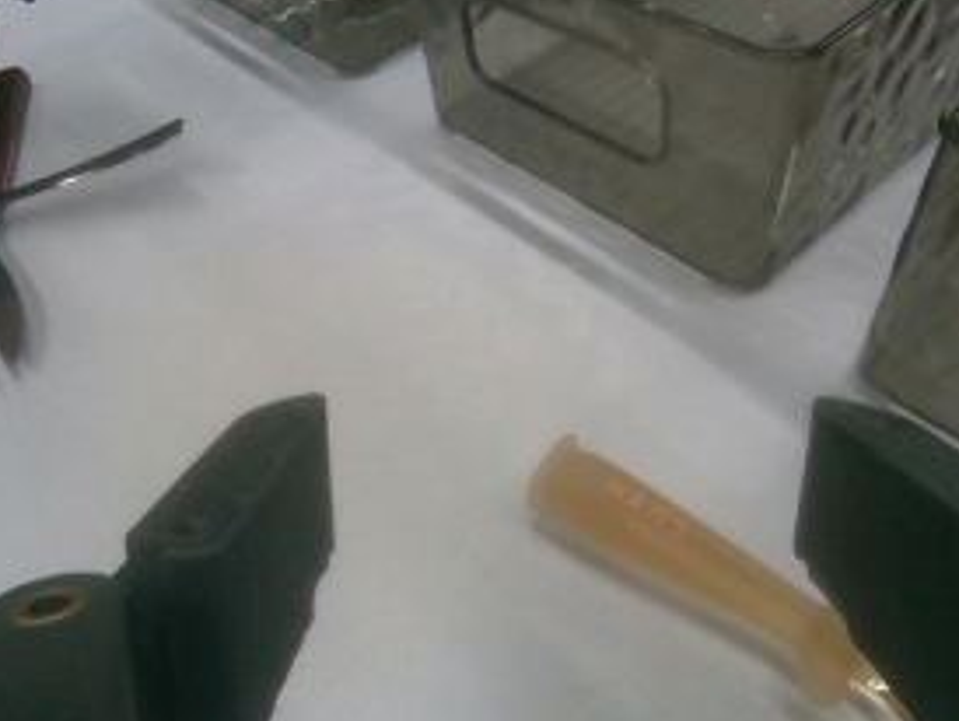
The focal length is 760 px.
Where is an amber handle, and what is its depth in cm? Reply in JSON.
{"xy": [684, 544], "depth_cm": 17.0}
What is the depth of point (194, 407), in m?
0.225
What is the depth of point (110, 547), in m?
0.198
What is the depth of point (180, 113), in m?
0.327
